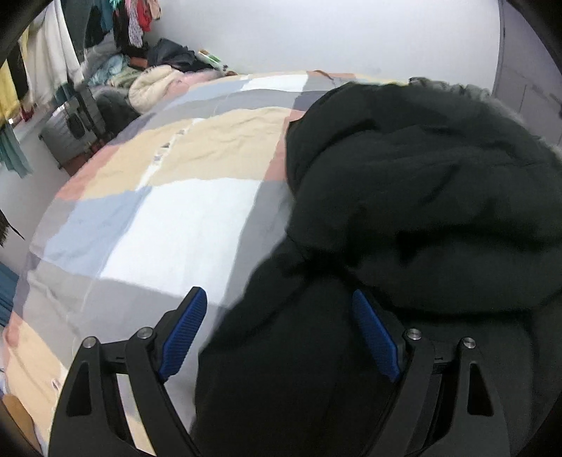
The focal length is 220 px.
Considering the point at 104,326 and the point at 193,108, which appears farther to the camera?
the point at 193,108

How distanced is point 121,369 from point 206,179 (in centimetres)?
24.3

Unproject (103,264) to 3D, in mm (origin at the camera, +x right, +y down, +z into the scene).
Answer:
(-212, 40, 194)

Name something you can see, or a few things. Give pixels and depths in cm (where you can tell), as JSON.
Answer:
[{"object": "checked cover", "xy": [182, 211], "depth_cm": 23.0}, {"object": "grey suitcase", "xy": [70, 134]}, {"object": "large black padded coat", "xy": [404, 218]}]

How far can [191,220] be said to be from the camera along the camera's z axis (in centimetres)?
21.9

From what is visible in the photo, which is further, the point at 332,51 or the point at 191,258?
the point at 332,51

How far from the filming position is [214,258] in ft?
0.62

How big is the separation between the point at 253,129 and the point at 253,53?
1426 mm

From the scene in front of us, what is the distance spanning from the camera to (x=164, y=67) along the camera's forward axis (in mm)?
1017

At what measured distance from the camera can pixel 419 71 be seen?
1.01 meters

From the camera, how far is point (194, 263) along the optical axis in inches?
7.34

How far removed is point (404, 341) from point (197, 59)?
184.6 cm

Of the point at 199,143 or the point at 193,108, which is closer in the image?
the point at 199,143

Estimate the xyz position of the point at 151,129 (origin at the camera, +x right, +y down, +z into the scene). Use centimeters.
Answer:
(-31.8, -25.4, 42.8)

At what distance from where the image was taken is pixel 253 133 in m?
0.33

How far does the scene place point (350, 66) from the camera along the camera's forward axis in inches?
45.89

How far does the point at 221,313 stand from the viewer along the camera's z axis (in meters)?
0.16

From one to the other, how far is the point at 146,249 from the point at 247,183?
13.8 cm
